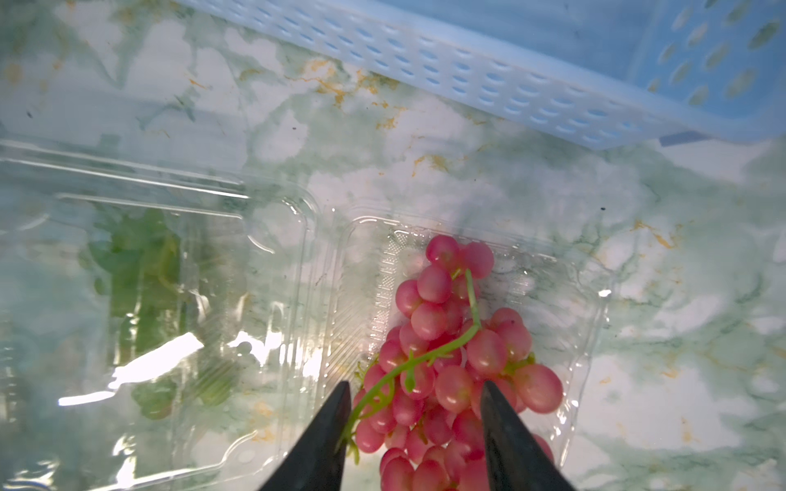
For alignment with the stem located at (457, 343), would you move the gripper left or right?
Right

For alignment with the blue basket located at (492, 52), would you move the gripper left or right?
Right

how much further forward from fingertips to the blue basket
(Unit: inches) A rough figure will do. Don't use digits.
Two inches

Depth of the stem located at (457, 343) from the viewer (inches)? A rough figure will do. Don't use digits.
Five inches

